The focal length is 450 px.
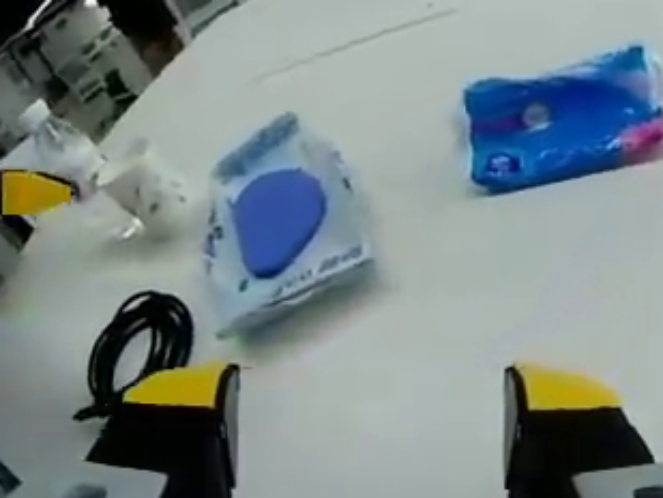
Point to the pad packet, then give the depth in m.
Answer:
[284,224], 0.328 m

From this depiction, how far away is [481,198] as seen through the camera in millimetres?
262

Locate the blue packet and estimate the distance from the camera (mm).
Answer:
[567,119], 251 mm

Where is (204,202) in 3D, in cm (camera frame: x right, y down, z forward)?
(-12.4, -4.2, 43.2)

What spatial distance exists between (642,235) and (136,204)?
0.396 metres

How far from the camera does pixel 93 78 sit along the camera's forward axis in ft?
13.993

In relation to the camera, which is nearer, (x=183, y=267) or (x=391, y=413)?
(x=391, y=413)

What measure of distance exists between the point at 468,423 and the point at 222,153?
40.0 cm

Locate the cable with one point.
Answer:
(142, 340)

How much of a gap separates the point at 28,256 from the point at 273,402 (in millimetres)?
619

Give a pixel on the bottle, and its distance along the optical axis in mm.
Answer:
(56, 153), 397 mm

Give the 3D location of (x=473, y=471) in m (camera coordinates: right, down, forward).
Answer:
(0.056, 0.095, 0.168)

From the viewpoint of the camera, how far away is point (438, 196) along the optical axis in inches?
11.08

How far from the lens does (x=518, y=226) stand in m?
0.236

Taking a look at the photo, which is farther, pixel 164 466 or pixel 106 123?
pixel 106 123

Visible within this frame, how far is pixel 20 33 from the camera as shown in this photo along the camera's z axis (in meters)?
4.330

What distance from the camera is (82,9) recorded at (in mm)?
4358

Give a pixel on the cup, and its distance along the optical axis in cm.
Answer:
(151,189), 39.4 cm

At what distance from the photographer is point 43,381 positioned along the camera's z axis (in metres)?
0.374

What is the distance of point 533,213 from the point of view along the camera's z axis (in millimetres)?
235

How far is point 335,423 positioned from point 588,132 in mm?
219
